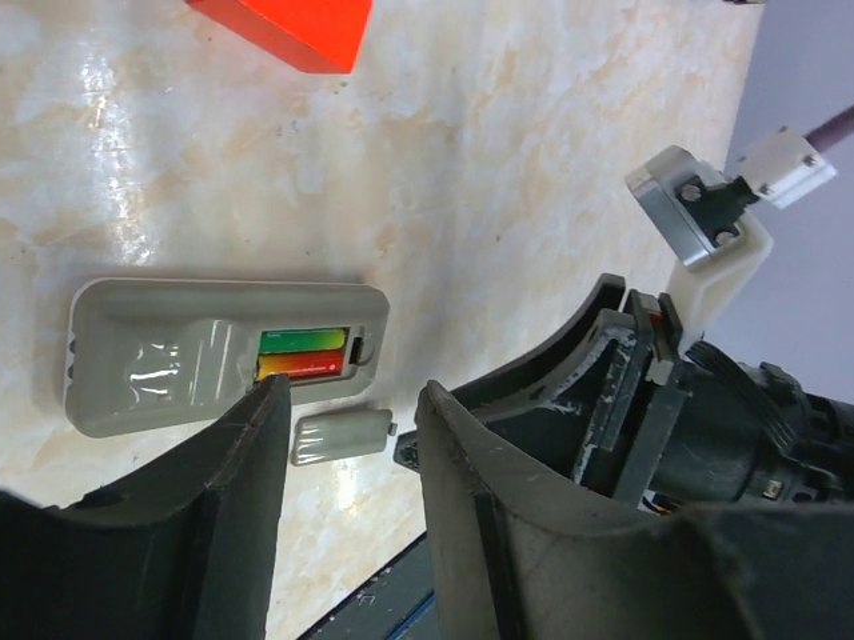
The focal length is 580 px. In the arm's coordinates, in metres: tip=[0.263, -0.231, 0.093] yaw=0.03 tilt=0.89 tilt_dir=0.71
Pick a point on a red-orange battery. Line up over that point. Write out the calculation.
Red-orange battery: at (314, 363)
Going straight down, the gripper lands at: (221, 331)
Error right in the picture ≈ 0.041 m
Error up in the picture ≈ -0.025 m
Picture right, in the arm's axes = (cos(yaw), sin(yaw)) = (cos(0.03), sin(0.03)) = (1.000, 0.030)
Picture up, in the arm's axes = (-sin(yaw), cos(yaw)) = (-0.030, 1.000)
Move = error right * picture right + error up * picture up = 0.041 * (1.000, 0.030) + (-0.025) * (-0.030, 1.000) = (0.042, -0.024) m
Goal = tip + move = (0.263, -0.231) + (0.042, -0.024) = (0.305, -0.255) m
Length of the move = sqrt(0.042^2 + (-0.024)^2) = 0.048 m
Lined up already (within 0.02 m)? 0.048 >= 0.02, so no
